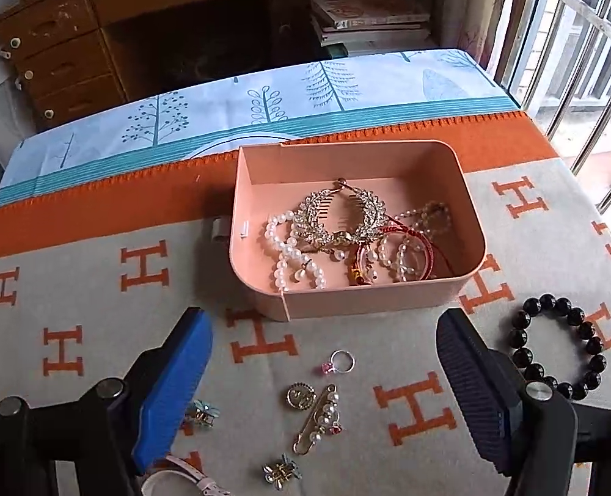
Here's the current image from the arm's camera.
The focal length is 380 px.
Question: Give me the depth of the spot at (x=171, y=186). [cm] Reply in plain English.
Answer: It's roughly 34 centimetres from the lens.

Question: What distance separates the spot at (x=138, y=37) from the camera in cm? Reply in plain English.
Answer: Roughly 102 centimetres.

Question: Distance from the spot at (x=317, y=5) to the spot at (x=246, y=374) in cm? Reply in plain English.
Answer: ~82 centimetres

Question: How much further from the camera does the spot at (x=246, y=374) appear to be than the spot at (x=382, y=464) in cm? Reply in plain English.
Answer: The spot at (x=246, y=374) is 4 centimetres farther back.

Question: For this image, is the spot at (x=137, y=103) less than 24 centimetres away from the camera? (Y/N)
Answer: N.

